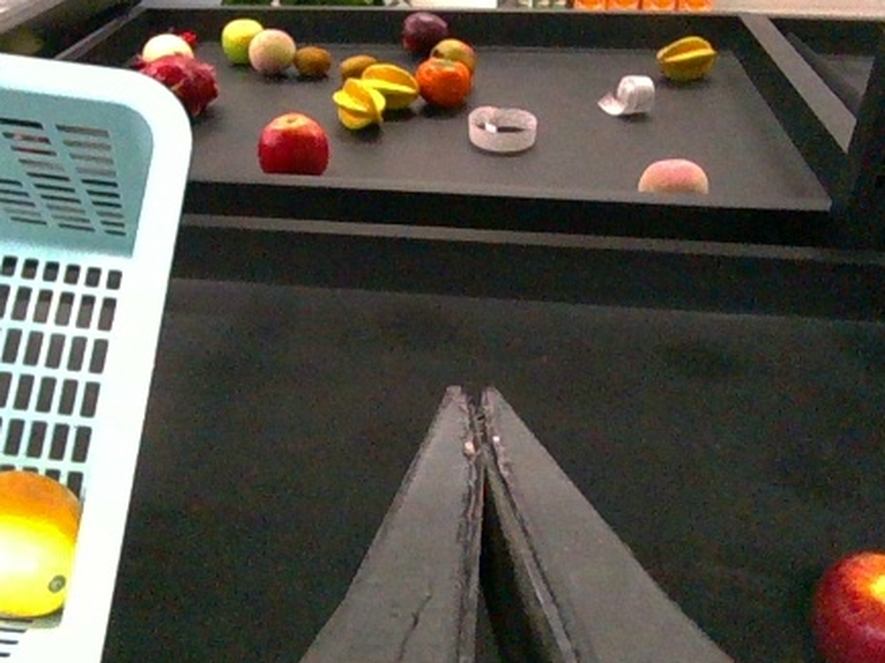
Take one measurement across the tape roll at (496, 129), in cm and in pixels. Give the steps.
Real size ≈ 9.2 cm
Edges: (470, 129), (535, 129)
Apparent size = 535 − 470 = 65 px
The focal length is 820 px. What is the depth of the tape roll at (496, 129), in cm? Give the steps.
Distance from the camera = focal length × real size / apparent size = 820 × 9.2 / 65 = 116.1 cm
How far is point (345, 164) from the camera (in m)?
1.11
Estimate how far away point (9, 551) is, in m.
0.40
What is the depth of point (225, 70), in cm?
142.6
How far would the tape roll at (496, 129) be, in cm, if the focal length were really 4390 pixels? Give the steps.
Distance from the camera = focal length × real size / apparent size = 4390 × 9.2 / 65 = 621.4 cm
